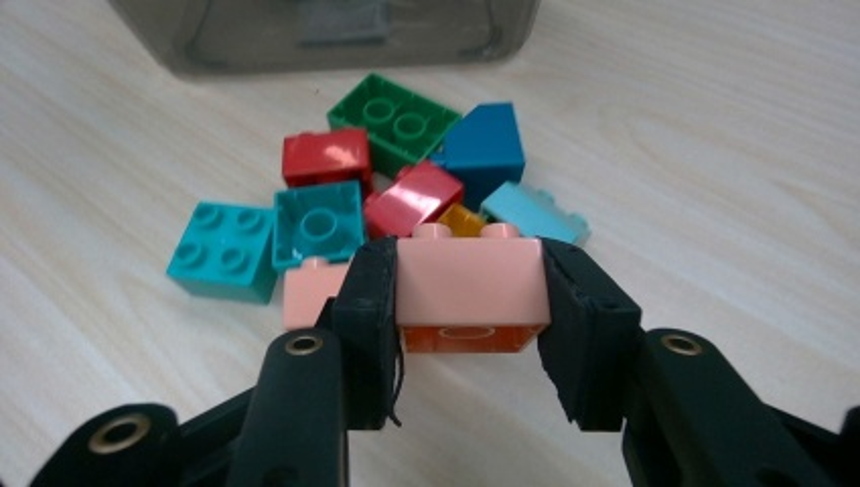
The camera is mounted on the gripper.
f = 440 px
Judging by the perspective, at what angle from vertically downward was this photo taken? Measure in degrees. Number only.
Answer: 30
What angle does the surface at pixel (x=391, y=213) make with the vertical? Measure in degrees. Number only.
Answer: 86
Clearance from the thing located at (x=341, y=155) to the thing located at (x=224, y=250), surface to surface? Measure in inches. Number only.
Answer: 0.5
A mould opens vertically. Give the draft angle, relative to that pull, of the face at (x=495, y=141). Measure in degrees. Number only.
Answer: 90
